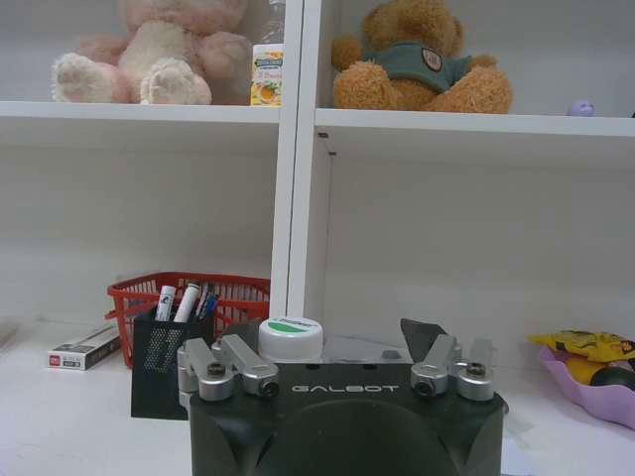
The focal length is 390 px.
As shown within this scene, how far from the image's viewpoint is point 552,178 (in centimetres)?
60.2

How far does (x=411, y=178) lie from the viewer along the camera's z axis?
24.85 inches

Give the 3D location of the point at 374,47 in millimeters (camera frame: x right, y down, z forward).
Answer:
(90, -285, 564)

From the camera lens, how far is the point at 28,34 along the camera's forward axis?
0.70 m

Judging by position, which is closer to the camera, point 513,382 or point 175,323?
point 175,323

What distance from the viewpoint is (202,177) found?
0.68m

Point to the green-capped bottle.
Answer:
(290,338)

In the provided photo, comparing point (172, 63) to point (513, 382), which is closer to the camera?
point (172, 63)

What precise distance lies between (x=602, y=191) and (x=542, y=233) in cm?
10.8

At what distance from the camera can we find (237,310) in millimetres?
503

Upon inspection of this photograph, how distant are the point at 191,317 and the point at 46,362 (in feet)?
0.79

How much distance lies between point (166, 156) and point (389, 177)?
388 mm

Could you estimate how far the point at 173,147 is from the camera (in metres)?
0.62

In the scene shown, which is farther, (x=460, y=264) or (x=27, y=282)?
(x=27, y=282)

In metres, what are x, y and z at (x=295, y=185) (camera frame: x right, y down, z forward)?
(-0.019, -0.060, 0.418)

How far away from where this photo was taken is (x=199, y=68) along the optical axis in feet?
1.82

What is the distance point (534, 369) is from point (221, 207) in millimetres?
584

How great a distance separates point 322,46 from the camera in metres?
0.44
